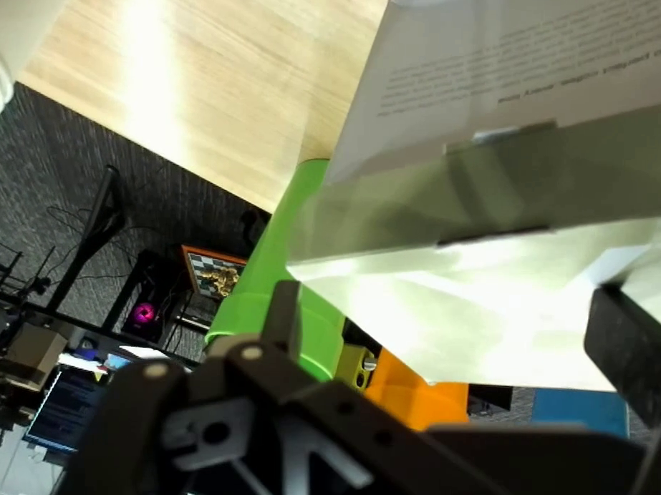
(1) Say which is more distant from the camera: the white box at (536, 80) or the green cup at (270, 263).
Solution: the green cup
(2) In this picture, how far from the camera is point (88, 160), in m?
Solution: about 2.35 m
(3) Does the camera see point (447, 107) at a greater distance than point (85, 418)? (Y/N)
Solution: N
